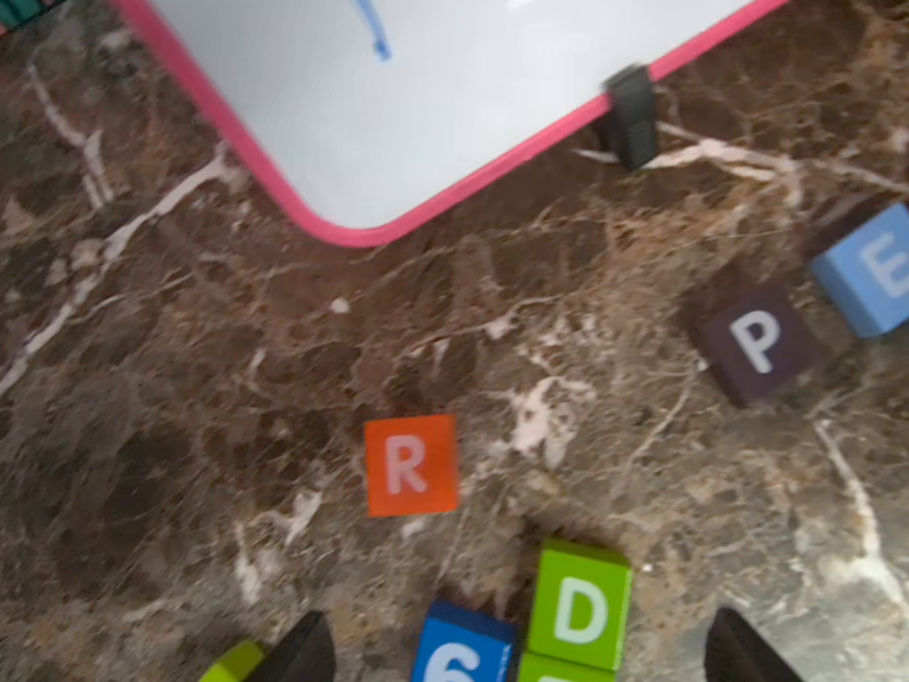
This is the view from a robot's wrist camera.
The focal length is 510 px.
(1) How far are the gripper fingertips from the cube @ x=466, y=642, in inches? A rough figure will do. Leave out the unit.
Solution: 3
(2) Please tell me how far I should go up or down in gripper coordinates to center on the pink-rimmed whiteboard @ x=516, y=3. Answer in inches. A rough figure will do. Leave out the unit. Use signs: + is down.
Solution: -4
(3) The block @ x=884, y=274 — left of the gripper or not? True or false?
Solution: False.
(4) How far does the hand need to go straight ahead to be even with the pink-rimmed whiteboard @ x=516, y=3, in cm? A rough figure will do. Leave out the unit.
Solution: 10
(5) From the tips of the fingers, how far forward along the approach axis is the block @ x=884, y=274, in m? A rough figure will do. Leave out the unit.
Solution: 0.09
